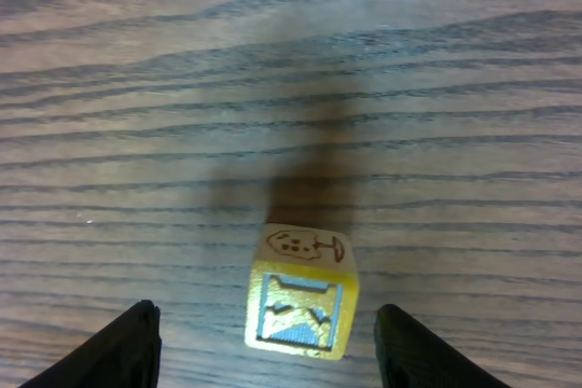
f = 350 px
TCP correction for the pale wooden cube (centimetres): 0.8 right; 0.9 up
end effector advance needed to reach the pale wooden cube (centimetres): 0.8
